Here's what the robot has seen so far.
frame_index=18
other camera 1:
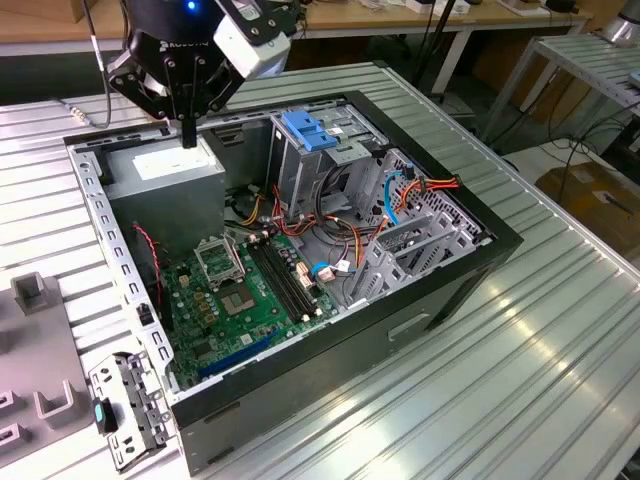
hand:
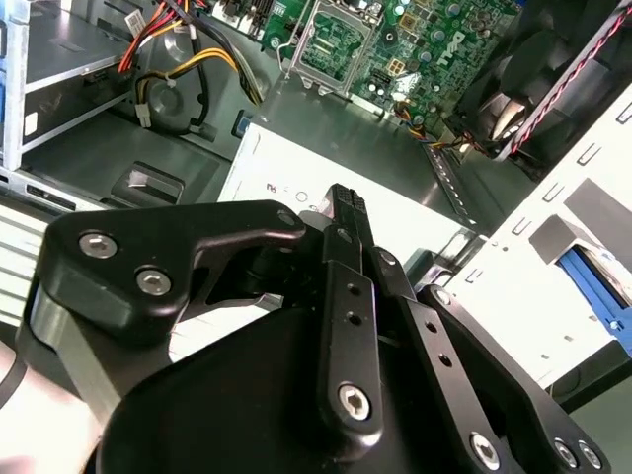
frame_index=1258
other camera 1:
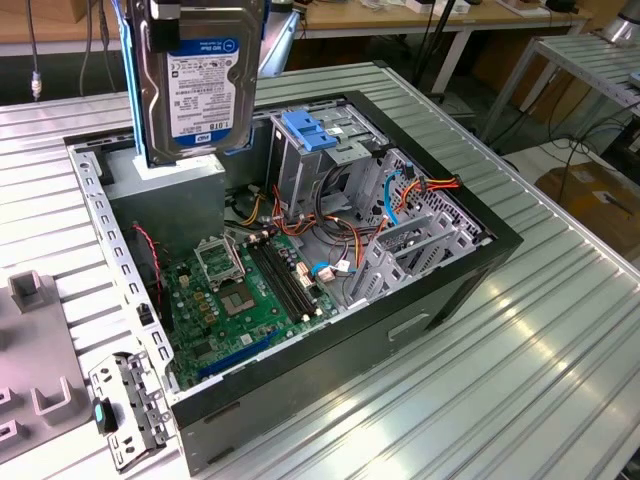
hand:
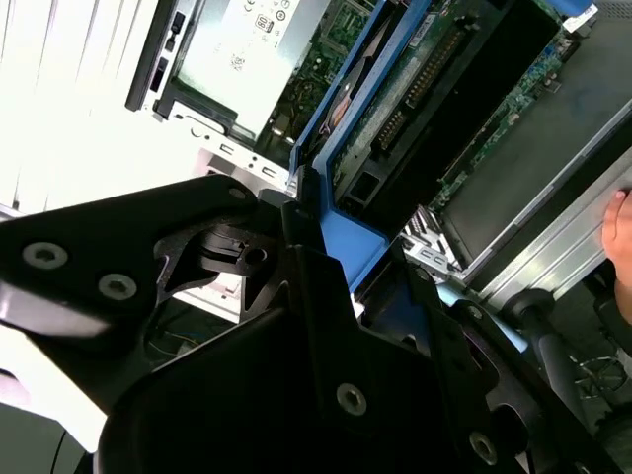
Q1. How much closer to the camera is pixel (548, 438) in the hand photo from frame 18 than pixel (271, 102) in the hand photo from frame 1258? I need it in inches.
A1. 9.1 inches

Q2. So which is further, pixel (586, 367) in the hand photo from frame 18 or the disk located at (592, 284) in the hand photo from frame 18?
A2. pixel (586, 367) in the hand photo from frame 18

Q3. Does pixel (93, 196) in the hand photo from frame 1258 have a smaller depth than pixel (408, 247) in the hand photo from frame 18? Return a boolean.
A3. false

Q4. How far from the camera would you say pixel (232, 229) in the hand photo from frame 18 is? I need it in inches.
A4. 3.8 inches

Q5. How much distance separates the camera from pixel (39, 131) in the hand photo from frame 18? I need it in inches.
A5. 8.9 inches

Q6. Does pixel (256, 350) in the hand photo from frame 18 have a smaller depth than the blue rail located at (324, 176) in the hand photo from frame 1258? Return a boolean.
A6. true

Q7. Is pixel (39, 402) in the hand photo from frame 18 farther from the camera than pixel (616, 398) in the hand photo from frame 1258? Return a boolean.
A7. false

